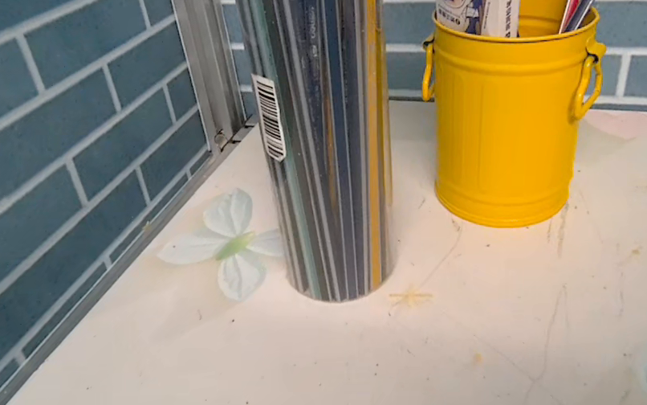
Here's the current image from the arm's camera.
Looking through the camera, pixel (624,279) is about 28 centimetres away.
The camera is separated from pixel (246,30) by 24 centimetres.
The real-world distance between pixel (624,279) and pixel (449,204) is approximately 12 centimetres.
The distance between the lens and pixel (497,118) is 30 centimetres.
